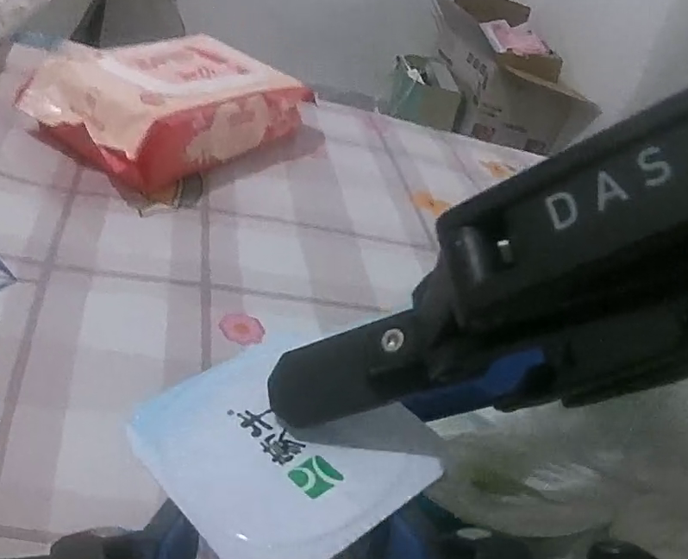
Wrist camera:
| sensor-to-spot at pixel (527, 91) distance | 1610mm |
| the spot at pixel (73, 119) camera range | 355mm |
| sensor-to-spot at pixel (217, 405) distance | 151mm |
| more distant of the spot at pixel (284, 150) / the spot at pixel (349, 47) | The spot at pixel (349, 47) |
| lens-to-spot at pixel (297, 542) distance | 125mm |
